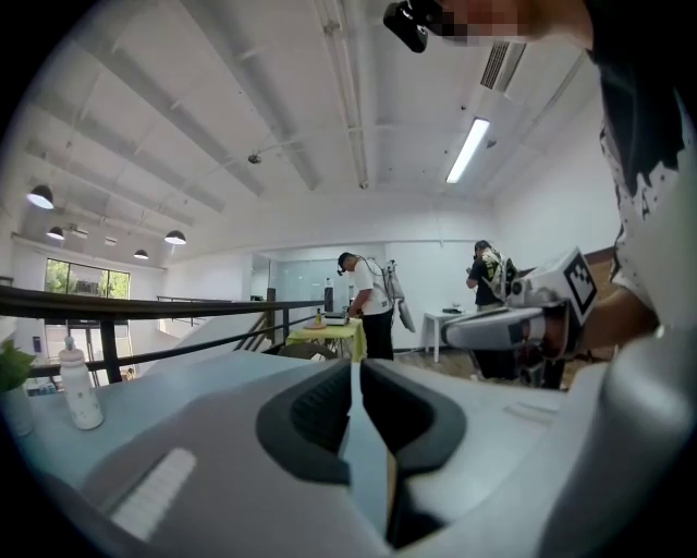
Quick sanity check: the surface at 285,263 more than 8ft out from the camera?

yes

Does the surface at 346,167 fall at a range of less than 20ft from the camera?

yes

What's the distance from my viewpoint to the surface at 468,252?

10.2ft

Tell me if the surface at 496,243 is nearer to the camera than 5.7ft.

no

